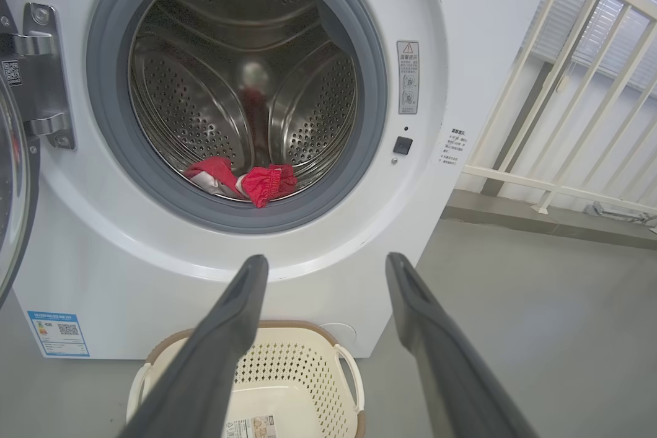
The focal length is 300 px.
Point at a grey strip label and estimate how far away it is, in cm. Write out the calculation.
Location: (407, 77)
Opposite edges: (408, 41), (408, 114)
Span in the image = 114 − 41 = 73 px
Actual span ≈ 8.0 cm
Distance from the camera = focal length × actual span / span in the image = 300 × 8.0 / 73 = 32.9 cm
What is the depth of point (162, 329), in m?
0.482
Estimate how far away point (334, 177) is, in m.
0.416
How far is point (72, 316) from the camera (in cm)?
43.8
